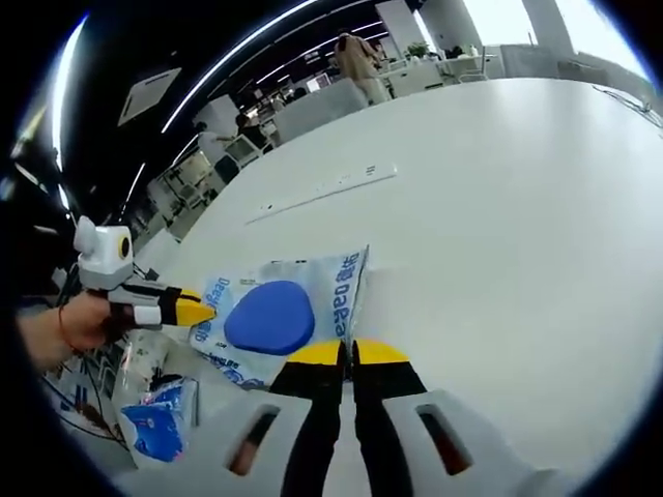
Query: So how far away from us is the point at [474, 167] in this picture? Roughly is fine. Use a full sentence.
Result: Measured from the camera, the point at [474, 167] is 22 centimeters away.
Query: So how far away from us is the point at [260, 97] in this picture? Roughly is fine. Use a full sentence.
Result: Measured from the camera, the point at [260, 97] is 260 centimeters away.
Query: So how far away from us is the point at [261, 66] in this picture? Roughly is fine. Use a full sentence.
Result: Measured from the camera, the point at [261, 66] is 379 centimeters away.
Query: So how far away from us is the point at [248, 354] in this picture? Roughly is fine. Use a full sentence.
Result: Measured from the camera, the point at [248, 354] is 16 centimeters away.
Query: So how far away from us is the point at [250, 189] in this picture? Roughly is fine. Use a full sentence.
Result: Measured from the camera, the point at [250, 189] is 58 centimeters away.
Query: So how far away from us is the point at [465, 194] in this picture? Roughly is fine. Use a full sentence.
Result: Measured from the camera, the point at [465, 194] is 20 centimeters away.
